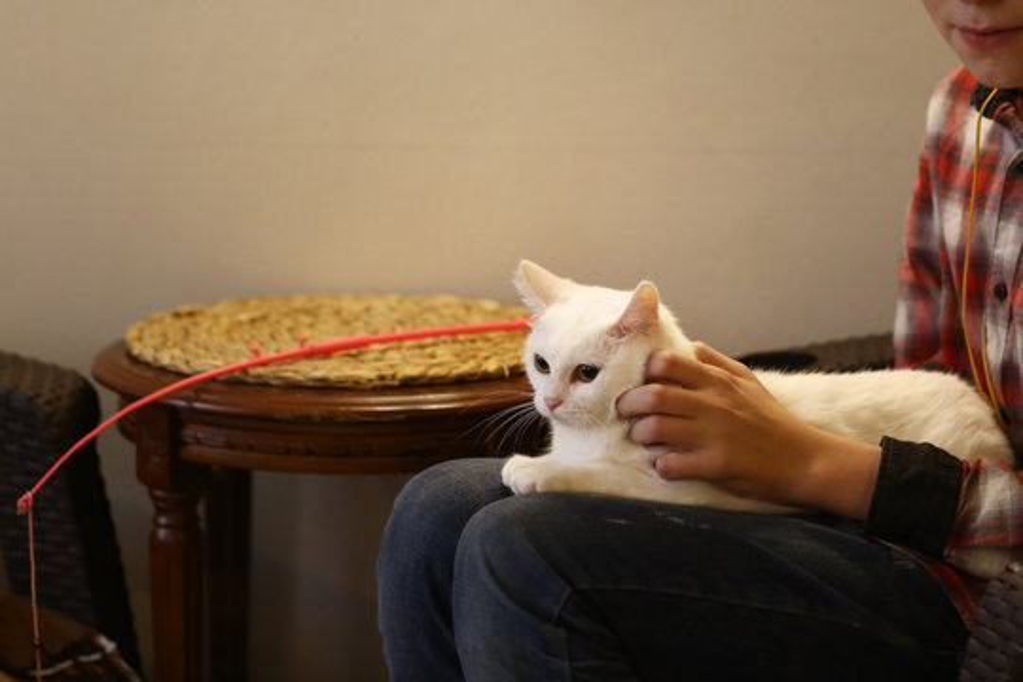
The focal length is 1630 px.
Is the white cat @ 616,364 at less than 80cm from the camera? no
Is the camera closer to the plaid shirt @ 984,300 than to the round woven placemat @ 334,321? yes
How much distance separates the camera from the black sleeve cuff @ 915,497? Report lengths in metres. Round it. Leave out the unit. 1.20
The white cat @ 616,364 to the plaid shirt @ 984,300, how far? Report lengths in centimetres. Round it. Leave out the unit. 34
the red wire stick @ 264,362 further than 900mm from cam yes
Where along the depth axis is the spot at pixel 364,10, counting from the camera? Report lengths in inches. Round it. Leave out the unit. 71
